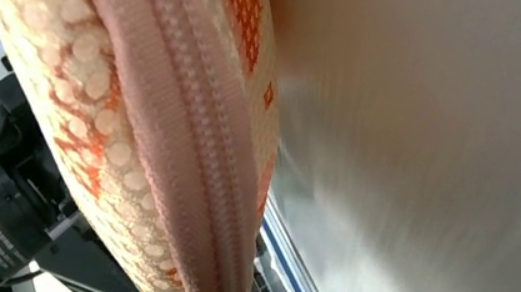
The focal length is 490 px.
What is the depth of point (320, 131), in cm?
14.9
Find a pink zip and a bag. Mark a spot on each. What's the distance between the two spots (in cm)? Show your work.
Pink zip: pixel (181, 79), depth: about 6.6 cm
Bag: pixel (131, 19), depth: about 6.2 cm
Offset across the image: about 0.9 cm
Depth offset = 6.6 - 6.2 = 0.4 cm
Distance = sqrt(offset across the image^2 + depth offset^2) = sqrt(0.9^2 + 0.4^2) = 1.0 cm
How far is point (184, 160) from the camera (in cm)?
7.1
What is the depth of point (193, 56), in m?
0.066
